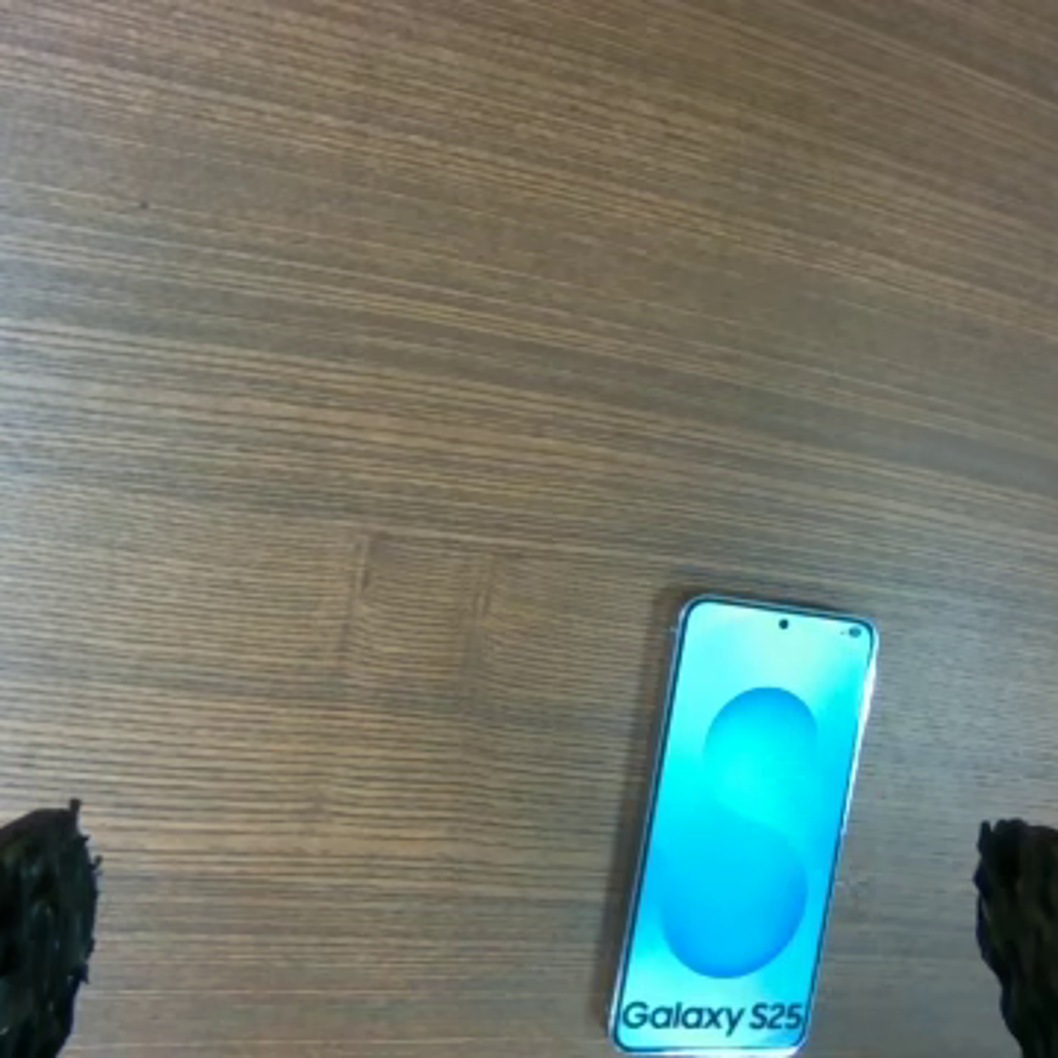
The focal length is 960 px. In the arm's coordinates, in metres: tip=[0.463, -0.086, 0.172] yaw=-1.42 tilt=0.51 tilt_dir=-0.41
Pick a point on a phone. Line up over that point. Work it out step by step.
Phone: pixel (771, 662)
Spot straight below the gripper: (368, 627)
Gap right in the picture ~ 0.125 m
Gap up in the picture ~ -0.014 m
Picture right, in the arm's axes = (cos(yaw), sin(yaw)) = (cos(-1.42), sin(-1.42)) = (0.150, -0.989)
Picture up, in the arm's axes = (-sin(yaw), cos(yaw)) = (0.989, 0.150)
Move = gap right * picture right + gap up * picture up = 0.125 * (0.150, -0.989) + (-0.014) * (0.989, 0.150) = (0.005, -0.126) m
New position = tip + move = (0.463, -0.086) + (0.005, -0.126) = (0.468, -0.212) m
Length of the move = sqrt(0.005**2 + (-0.126)**2) = 0.126 m
Already lined up (within 0.02 m)? 0.126 >= 0.02, so no
